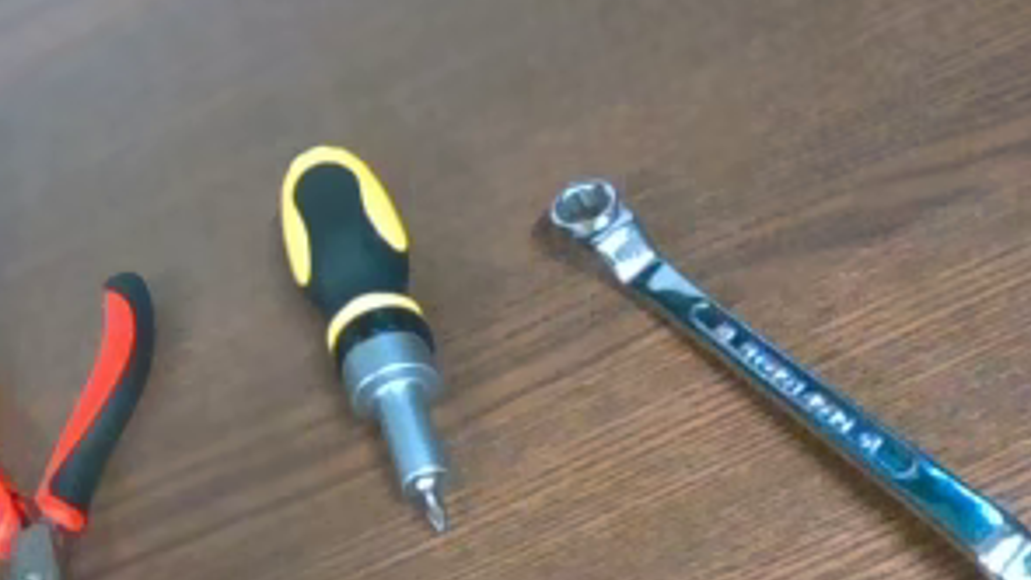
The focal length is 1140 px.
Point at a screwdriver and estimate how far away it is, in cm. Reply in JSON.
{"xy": [344, 235], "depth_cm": 29.0}
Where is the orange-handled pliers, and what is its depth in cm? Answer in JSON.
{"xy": [33, 525], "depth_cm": 28.7}
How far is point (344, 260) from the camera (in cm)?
28.6
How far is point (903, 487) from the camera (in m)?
0.221
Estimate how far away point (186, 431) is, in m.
0.302
